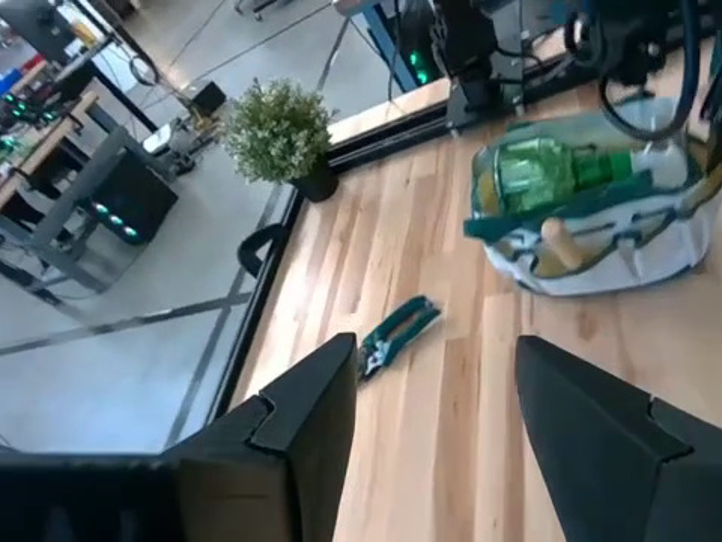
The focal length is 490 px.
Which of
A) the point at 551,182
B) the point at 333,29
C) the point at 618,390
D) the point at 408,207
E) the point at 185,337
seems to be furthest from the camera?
the point at 333,29

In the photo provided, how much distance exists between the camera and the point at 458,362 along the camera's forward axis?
1.716ft

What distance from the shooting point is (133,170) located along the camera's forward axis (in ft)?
11.42

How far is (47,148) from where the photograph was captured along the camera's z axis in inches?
128.00

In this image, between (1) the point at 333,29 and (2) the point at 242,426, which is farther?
(1) the point at 333,29

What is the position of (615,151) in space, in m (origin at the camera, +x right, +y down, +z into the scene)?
(0.221, -0.104, 0.409)

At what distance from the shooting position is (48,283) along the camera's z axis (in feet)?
11.66

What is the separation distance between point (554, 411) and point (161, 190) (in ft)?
12.78

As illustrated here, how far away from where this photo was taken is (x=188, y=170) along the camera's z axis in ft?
13.39

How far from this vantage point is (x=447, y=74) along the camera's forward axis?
0.73 m

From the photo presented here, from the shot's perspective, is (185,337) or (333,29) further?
(333,29)

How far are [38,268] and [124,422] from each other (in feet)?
5.75

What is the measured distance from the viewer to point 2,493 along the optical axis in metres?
0.04

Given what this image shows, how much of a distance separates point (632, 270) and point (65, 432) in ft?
9.69

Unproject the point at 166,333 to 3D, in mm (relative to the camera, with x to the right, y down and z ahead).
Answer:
(-1049, 337, 2685)

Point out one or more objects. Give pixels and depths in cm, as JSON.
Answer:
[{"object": "green bottle", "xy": [566, 163], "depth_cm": 41.4}, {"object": "shears", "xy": [399, 331], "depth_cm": 58.8}, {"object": "bag", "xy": [599, 208], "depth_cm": 38.1}]

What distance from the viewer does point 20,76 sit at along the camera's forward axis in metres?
3.68

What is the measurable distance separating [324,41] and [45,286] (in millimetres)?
2852
